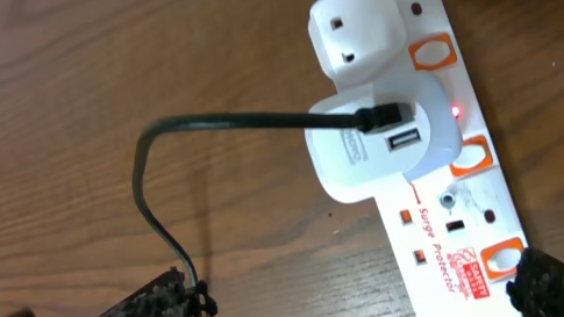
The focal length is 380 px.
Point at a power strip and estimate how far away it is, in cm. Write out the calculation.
Pixel: (385, 44)
Opposite edges: (340, 200), (492, 147)
Size in the image = √((492 - 340)² + (200 - 147)²) = 161 px
True size ≈ 8.2 cm
Depth = focal length × true size / size in the image = 380 × 8.2 / 161 = 19.4 cm
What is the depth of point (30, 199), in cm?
31.9
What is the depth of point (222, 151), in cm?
26.0
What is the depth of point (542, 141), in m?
0.20
